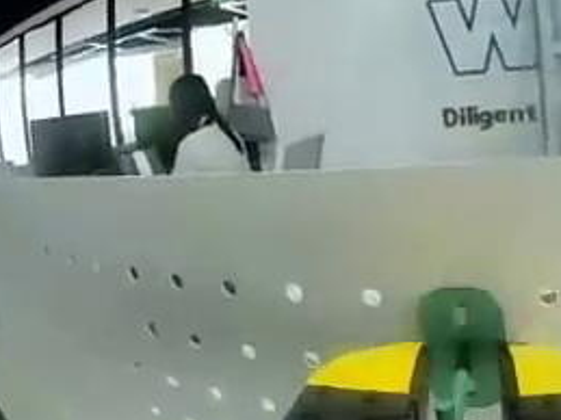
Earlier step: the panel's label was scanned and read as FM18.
[request] Determine whether pixel [131, 386] is positioned at a distance of less than 11 centimetres from the camera. Reply YES or NO.
[reply] NO
[request] Which of these is closer to the viewer: pixel [362, 174] or pixel [174, 48]?
[reply] pixel [362, 174]
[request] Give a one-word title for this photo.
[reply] Office
[request] Which is closer to the camera if you compare pixel [280, 243] and the point @ [464, 334]?
[reply] the point @ [464, 334]
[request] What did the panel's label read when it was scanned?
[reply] FM18
[request] How distant is pixel [174, 48] from the point @ [464, 334]? No need to be exact. Say it as you would aloud.
[reply] four hundred twenty-one centimetres
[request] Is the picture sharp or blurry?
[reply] The picture is blurry and low in detail, with soft edges throughout.
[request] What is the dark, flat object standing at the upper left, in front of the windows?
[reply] A computer monitor
